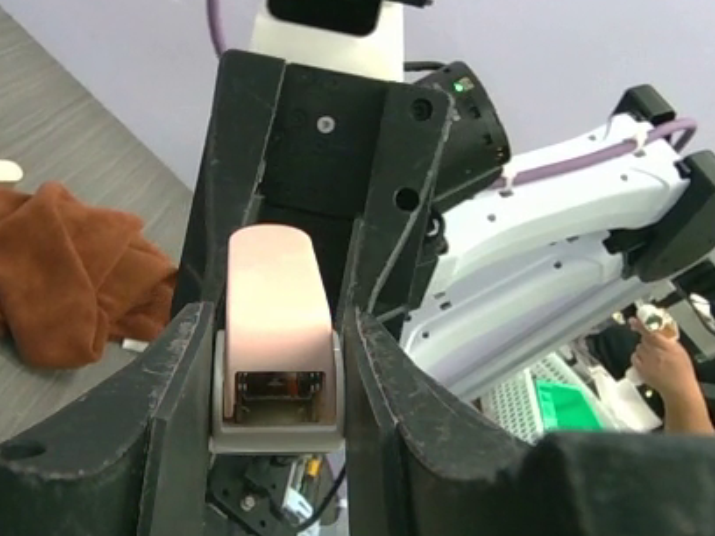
Of pixel (x=193, y=447) and pixel (x=113, y=319), the lower depth value goes to pixel (x=193, y=447).
From the lens, pixel (x=391, y=396) is about 10 cm away.
In this image, the depth of pixel (x=295, y=216) is roughly 24 cm.
From where the picture was taken, pixel (x=393, y=345) is about 12 cm away.
In this image, the depth of pixel (x=475, y=389) is roughly 91 cm.
From the viewpoint of this photo, pixel (x=353, y=169) is 24 cm away.
